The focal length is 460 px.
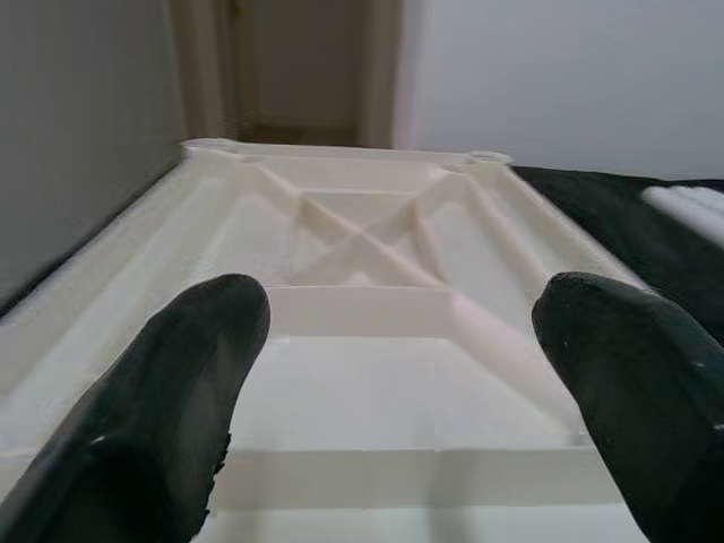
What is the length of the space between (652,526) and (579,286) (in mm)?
40

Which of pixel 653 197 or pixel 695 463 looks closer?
pixel 695 463

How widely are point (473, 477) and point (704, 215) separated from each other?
53.2 cm

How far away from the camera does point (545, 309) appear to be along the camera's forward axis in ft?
0.325

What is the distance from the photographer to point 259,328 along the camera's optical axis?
97 millimetres

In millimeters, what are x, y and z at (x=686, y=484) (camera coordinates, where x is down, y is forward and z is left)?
(28, 60, -42)

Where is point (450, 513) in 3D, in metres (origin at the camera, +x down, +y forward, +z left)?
(0.087, 0.164, -0.030)

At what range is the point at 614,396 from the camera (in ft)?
0.245

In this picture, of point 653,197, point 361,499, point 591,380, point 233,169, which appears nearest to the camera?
point 591,380

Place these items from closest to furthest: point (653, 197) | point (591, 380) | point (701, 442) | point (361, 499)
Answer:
point (701, 442) < point (591, 380) < point (361, 499) < point (653, 197)

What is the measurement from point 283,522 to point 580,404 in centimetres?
12.0

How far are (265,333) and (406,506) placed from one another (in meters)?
0.103

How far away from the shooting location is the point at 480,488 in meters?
0.168

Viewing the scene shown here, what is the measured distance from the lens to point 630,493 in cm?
7.1

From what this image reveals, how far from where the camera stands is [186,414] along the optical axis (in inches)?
2.48

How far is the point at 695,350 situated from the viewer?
6.3 centimetres

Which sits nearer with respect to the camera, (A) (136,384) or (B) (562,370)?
(A) (136,384)

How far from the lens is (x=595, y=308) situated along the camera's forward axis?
81 mm

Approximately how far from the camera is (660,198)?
58.7 cm

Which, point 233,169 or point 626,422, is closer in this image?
point 626,422

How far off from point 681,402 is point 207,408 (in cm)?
6.7

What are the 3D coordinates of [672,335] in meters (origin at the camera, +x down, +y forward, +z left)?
(0.009, 0.066, -0.044)
